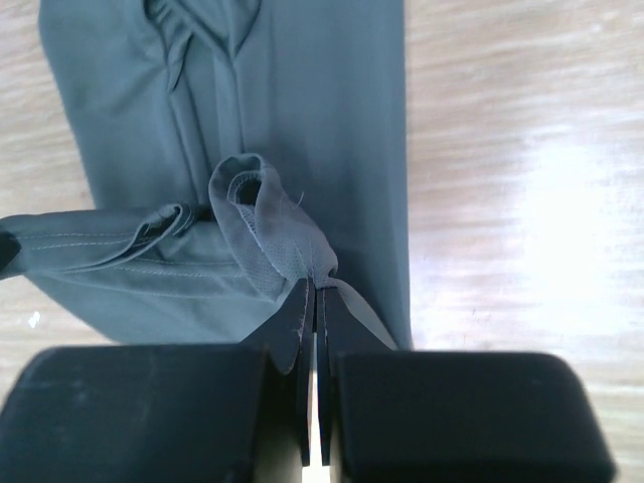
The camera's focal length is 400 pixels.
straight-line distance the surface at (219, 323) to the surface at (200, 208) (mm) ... 75
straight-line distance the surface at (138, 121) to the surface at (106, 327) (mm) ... 145
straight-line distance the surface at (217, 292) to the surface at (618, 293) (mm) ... 221
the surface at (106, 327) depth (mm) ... 276
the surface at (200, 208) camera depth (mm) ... 229
